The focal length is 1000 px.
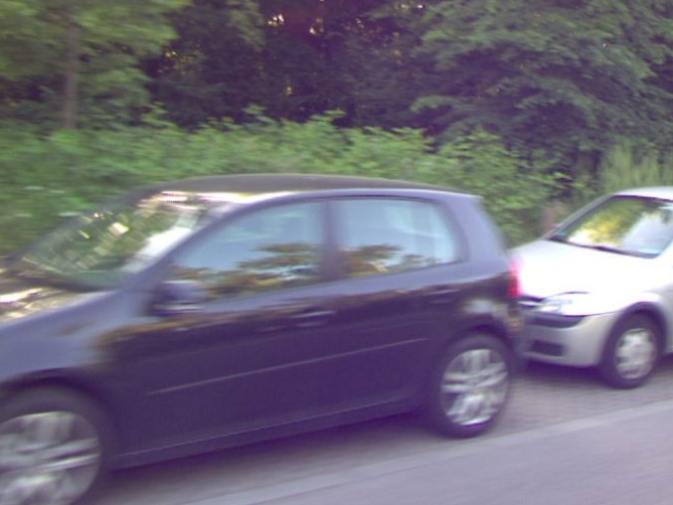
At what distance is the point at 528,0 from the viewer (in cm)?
1584

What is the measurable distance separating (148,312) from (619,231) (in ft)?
17.7

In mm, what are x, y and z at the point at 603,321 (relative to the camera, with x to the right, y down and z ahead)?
(1944, 486, 7151)

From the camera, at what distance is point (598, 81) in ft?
53.7

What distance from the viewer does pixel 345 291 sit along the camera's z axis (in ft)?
17.8

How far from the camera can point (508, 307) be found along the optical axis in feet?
20.0

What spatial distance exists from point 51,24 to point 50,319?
9298 mm

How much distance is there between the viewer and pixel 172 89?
22.0 metres

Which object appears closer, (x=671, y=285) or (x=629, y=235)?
(x=671, y=285)

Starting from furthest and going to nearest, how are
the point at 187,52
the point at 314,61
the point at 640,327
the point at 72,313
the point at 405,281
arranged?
the point at 314,61
the point at 187,52
the point at 640,327
the point at 405,281
the point at 72,313

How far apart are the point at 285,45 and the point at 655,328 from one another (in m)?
16.5

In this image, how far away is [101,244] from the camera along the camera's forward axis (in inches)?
210

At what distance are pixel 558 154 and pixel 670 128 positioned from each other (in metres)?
2.10

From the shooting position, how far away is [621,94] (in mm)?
16453

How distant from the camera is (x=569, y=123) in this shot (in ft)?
51.9

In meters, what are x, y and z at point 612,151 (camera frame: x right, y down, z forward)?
(4.39, -1.53, 15.43)

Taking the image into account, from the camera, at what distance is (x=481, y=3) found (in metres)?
16.2

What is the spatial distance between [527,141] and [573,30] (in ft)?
6.67

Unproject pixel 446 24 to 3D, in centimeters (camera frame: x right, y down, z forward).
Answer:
(181, -363, 1618)

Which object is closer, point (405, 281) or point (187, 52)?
point (405, 281)

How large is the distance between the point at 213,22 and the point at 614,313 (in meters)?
15.4

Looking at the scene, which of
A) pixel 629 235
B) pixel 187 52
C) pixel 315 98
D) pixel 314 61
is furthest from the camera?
pixel 315 98

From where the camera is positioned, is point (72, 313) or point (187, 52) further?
point (187, 52)
